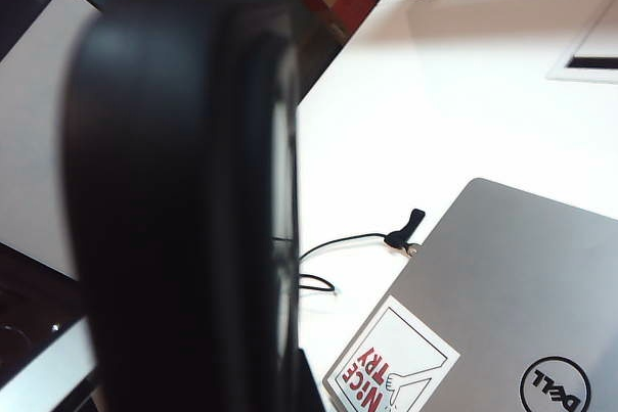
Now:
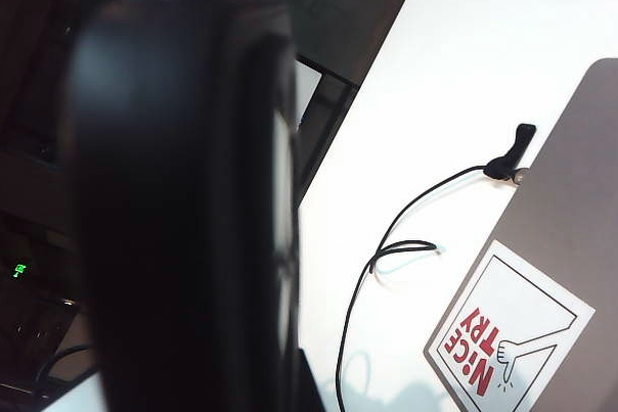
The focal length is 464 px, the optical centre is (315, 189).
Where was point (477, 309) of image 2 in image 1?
[372, 348]
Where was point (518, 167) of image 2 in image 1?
[410, 241]
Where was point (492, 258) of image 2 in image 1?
[387, 309]
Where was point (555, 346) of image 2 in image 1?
[430, 379]
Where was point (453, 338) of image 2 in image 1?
[350, 370]
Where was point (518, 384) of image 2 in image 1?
[400, 407]
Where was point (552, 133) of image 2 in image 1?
[439, 223]
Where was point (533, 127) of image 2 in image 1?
[423, 213]
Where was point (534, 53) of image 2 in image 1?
[429, 155]
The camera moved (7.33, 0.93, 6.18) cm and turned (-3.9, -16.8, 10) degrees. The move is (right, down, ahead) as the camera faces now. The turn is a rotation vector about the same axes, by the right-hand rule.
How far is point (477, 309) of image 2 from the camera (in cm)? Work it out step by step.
Match in image 1: (372, 348)
Lens distortion: small
Corrected for the turn = (372, 348) rotated by (3.9, 16.8, -10) degrees = (543, 301)
Shift in x = 543 - 477 = 66 px
Pixels from centre = 543 - 315 = 228 px
Depth = (focal length * move right - pixels from centre * move ahead) / shift = (464 * 7.33 - 228 * 6.18) / 66 = (3401.12 - 1409.04) / 66 = 1992.08 / 66 = 30.2 cm
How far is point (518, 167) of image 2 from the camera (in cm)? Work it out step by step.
Match in image 1: (410, 241)
Lens distortion: small
Corrected for the turn = (410, 241) rotated by (3.9, 16.8, -10) degrees = (570, 181)
Shift in x = 570 - 518 = 52 px
Pixels from centre = 570 - 315 = 255 px
Depth = (focal length * move right - pixels from centre * move ahead) / shift = (464 * 7.33 - 255 * 6.18) / 52 = (3401.12 - 1575.9) / 52 = 1825.22 / 52 = 35.1 cm
